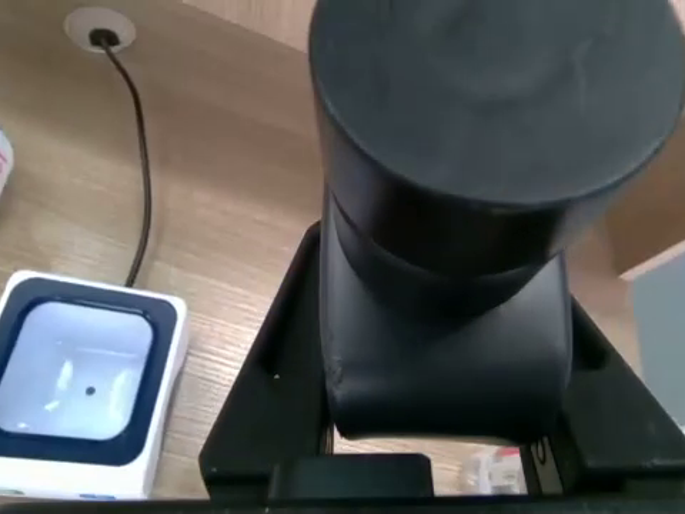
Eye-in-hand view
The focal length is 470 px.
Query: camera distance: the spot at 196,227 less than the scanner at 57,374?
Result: No
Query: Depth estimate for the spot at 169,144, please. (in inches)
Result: 16.2 in
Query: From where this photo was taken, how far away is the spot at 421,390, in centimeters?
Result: 7.0 cm
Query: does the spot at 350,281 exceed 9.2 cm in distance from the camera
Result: No
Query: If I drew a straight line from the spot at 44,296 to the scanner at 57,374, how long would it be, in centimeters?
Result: 4.4 cm
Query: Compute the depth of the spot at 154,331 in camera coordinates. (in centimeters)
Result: 27.4 cm
